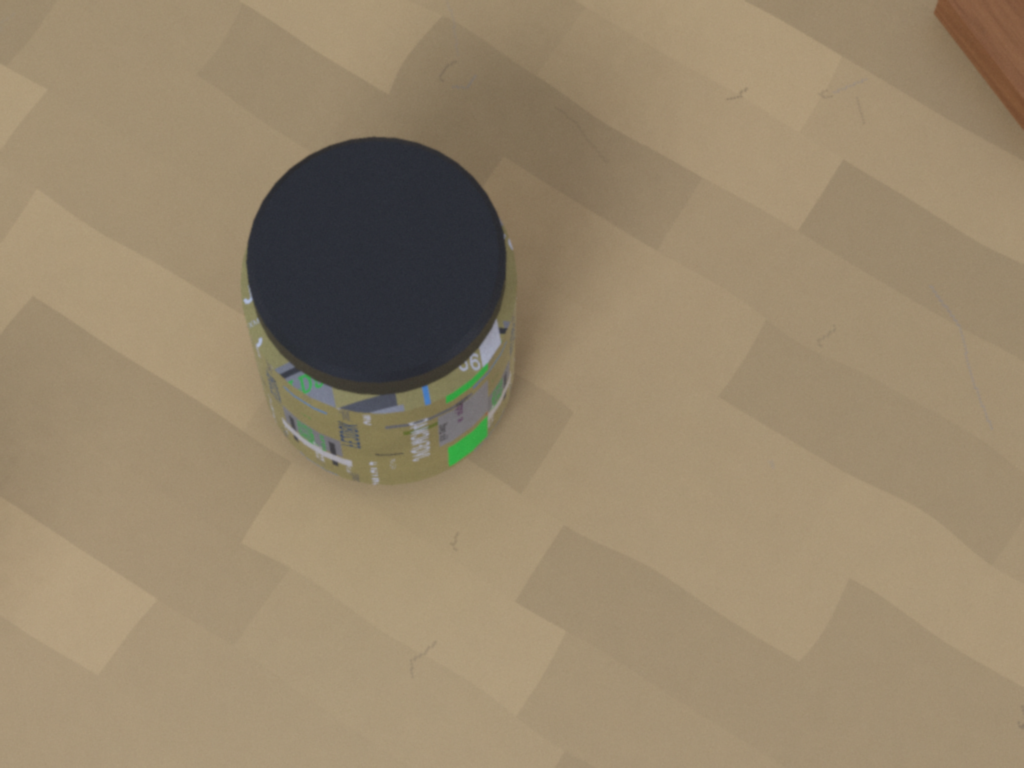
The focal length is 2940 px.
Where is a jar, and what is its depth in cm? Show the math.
Location: (381, 309)
Endpoints: (243, 311), (515, 311)
Size in the image = 515 - 243 = 272 px
Actual size ≈ 7.1 cm
Depth = focal length × actual size / size in the image = 2940 × 7.1 / 272 = 76.7 cm
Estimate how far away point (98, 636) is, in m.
0.820
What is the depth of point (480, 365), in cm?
76.1
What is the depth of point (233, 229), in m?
0.855
